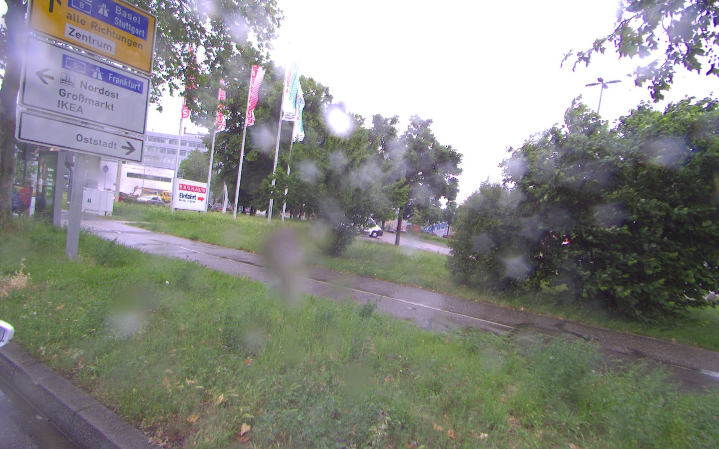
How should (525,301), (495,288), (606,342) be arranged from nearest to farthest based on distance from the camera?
(606,342)
(525,301)
(495,288)

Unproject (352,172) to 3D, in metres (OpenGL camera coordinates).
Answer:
(-0.30, 2.05, -12.61)

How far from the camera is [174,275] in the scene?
21.0ft

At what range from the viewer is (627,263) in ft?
24.0

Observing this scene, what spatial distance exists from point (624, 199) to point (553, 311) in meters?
2.67

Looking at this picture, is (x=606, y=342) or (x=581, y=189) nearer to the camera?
(x=606, y=342)

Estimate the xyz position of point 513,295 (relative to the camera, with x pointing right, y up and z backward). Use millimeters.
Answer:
(3821, -1466, -9268)

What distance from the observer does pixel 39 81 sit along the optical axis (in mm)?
6215

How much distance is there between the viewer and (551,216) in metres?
9.02

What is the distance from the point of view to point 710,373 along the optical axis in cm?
531

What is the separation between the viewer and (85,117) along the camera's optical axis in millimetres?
6753

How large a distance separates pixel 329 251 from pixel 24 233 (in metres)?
8.39

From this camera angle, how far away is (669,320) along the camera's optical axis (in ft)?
27.5

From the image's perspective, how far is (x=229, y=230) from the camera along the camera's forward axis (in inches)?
665

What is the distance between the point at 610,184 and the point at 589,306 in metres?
2.67

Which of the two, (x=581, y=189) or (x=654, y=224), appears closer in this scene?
(x=654, y=224)

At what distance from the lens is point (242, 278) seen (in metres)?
7.34

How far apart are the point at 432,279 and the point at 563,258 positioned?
3.61 meters

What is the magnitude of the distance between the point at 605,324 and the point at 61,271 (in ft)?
33.4

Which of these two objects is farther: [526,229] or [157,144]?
[526,229]

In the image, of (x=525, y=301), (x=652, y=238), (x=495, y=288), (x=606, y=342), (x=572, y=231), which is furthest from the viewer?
(x=495, y=288)

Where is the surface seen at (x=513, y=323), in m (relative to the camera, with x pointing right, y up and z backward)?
(2.87, -1.61, -6.96)

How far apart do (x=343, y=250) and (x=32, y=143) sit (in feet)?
29.3
